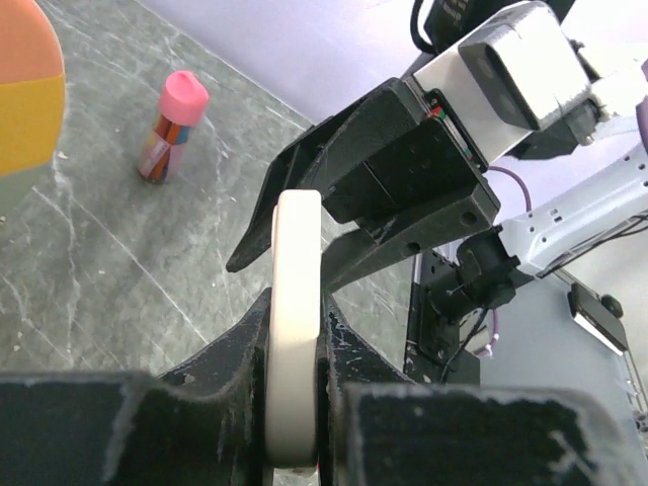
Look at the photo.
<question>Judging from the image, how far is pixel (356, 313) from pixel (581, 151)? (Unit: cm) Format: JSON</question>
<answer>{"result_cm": 49.8}</answer>
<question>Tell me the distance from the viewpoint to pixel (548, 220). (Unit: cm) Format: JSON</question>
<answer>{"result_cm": 50.0}</answer>
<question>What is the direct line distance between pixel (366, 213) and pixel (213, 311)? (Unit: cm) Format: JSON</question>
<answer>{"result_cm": 24.1}</answer>
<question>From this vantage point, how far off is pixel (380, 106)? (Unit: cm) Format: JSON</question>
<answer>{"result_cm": 19.3}</answer>
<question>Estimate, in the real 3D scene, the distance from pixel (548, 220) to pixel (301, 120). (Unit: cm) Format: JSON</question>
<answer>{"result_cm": 41.2}</answer>
